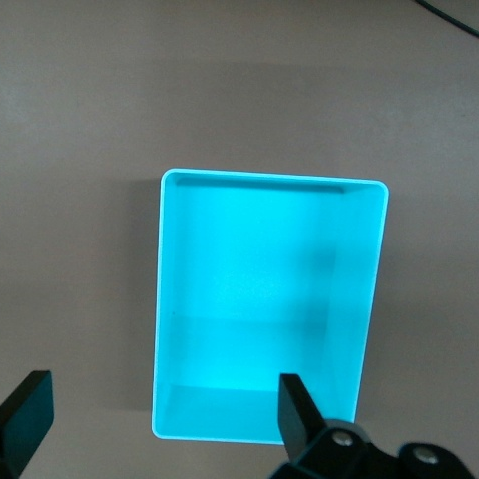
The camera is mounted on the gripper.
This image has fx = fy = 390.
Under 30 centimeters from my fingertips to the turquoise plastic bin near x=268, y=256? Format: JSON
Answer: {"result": false}
